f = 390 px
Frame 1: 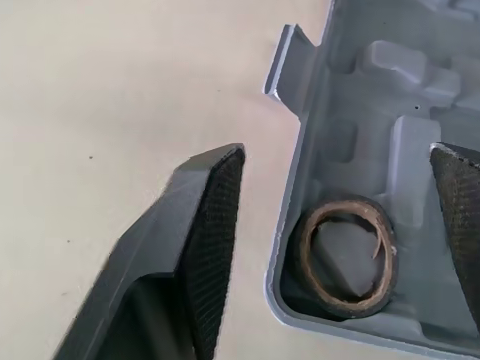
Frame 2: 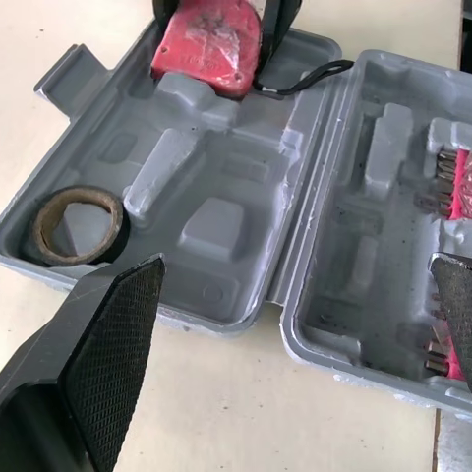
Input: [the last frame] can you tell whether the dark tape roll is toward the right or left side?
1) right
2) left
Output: 2
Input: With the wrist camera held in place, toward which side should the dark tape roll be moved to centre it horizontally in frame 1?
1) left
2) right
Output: 1
